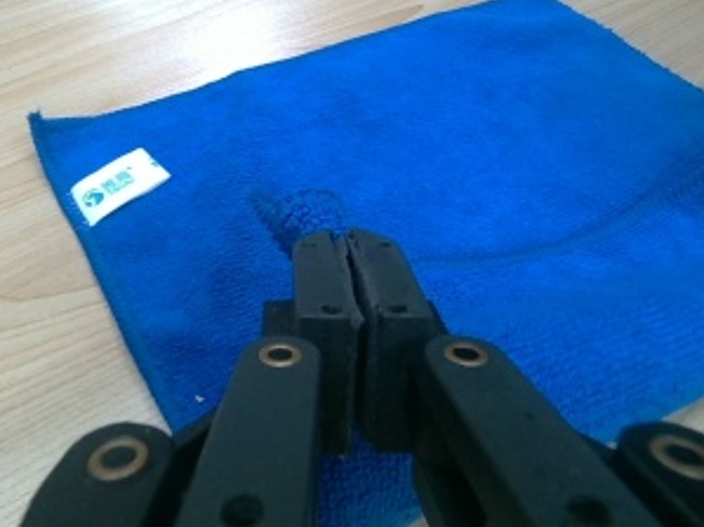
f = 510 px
Input: how far between the blue cloth at (x=516, y=139) and the label at (x=121, y=182)
I need it in inches.
Output: Around 6.7 inches.
Input: How far does the label at (x=121, y=182) extend at its longest, in inches?
Output: Around 1.4 inches.
Input: At what distance from the camera does the blue cloth at (x=516, y=139) appear, in inches?
Output: Around 8.9 inches.
